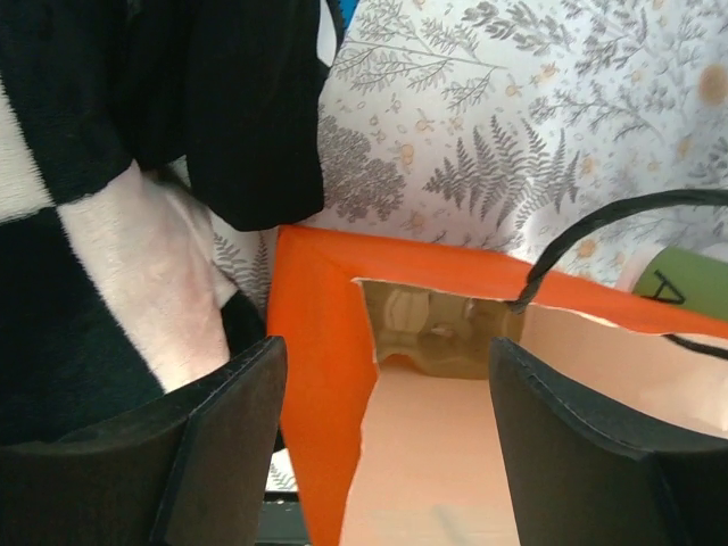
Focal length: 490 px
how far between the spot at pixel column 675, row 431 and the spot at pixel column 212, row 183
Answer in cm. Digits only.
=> 30.5
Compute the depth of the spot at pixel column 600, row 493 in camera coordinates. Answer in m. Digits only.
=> 0.068
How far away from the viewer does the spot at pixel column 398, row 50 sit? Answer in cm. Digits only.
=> 39.1
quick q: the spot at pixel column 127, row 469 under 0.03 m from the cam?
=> Nope.
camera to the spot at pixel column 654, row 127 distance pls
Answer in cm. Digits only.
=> 46.3
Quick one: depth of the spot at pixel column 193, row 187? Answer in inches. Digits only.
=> 13.1
